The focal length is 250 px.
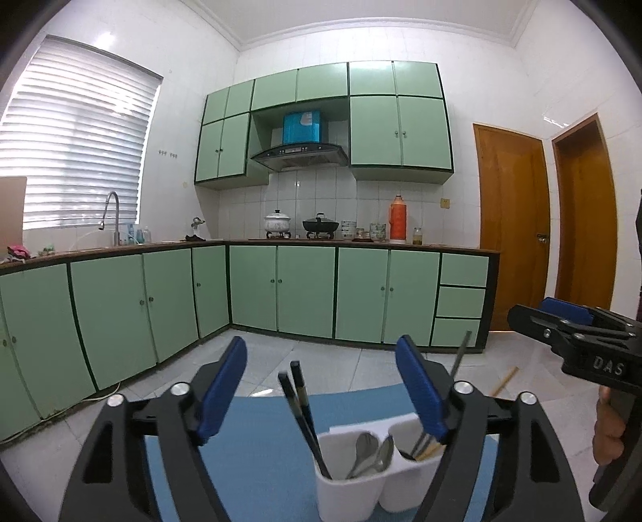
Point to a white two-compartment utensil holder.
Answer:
[349, 494]

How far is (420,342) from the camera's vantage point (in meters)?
1.652

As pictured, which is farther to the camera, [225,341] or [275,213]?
[275,213]

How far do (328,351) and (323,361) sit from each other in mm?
163

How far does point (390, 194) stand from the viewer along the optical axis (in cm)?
207.0

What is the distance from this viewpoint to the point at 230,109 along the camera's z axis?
188.5 centimetres

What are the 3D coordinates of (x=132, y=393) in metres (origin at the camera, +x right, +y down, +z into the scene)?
(-1.041, 0.665, 0.945)

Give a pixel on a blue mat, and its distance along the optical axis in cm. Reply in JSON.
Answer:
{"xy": [257, 462], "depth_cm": 27.4}

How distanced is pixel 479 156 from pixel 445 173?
0.687m

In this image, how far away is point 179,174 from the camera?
190.9cm

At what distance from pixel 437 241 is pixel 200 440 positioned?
7.409 ft

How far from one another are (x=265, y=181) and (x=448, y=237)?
1829 mm

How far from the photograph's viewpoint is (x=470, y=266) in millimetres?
1476

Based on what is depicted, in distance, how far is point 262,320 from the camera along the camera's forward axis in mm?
1991

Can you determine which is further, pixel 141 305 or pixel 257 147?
pixel 257 147

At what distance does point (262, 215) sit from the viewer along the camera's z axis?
7.968 feet

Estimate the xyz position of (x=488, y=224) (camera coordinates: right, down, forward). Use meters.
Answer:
(1.539, -0.453, 1.850)

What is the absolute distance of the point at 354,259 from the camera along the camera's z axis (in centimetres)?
170.3

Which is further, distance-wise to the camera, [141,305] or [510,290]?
[510,290]
